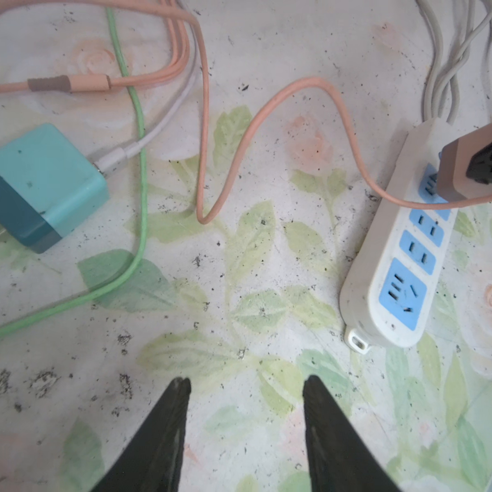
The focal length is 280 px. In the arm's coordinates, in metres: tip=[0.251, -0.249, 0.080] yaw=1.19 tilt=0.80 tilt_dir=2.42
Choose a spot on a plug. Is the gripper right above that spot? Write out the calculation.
Plug: pixel (33, 183)
Spot straight below the gripper: (204, 367)
Offset right in the image ≈ -0.085 m
Offset up in the image ≈ 0.079 m
Image right, in the arm's axes = (cos(yaw), sin(yaw)) = (cos(1.19), sin(1.19)) = (0.372, 0.928)
Image up, in the arm's axes = (-sin(yaw), cos(yaw)) = (-0.928, 0.372)
Move = offset right * image right + offset up * image up = -0.085 * (0.372, 0.928) + 0.079 * (-0.928, 0.372) = (-0.105, -0.049) m
Goal = tip + move = (0.251, -0.249) + (-0.105, -0.049) = (0.146, -0.298) m
Length of the move = sqrt((-0.105)^2 + (-0.049)^2) = 0.116 m
Lined up (within 0.02 m)? 0.116 >= 0.02, so no
